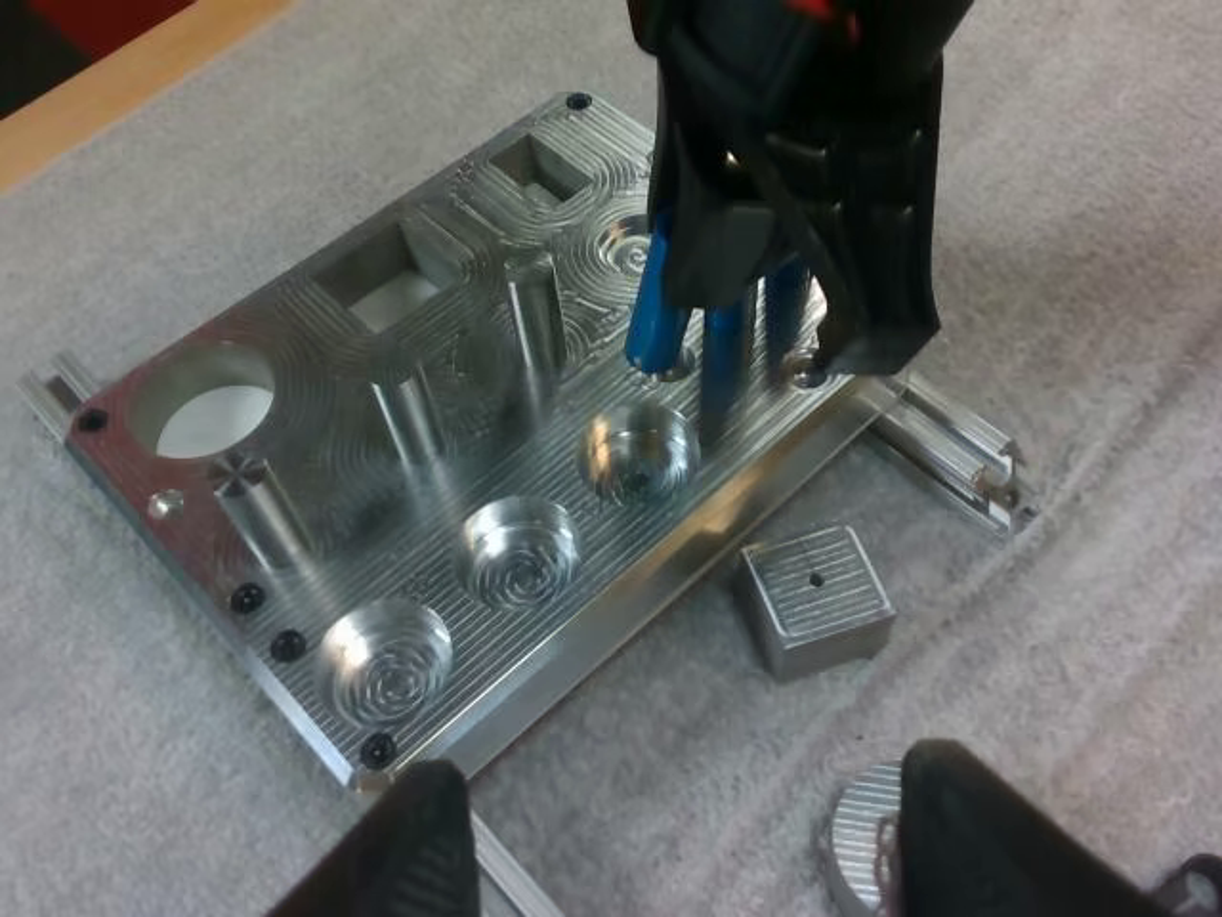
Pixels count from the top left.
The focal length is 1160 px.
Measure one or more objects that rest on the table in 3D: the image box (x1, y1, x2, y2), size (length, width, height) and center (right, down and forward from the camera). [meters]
metal plate with holes: [741, 527, 895, 680]; [0.043, 0.041, 0.029]; [0.067, 0.051, 0.391] m

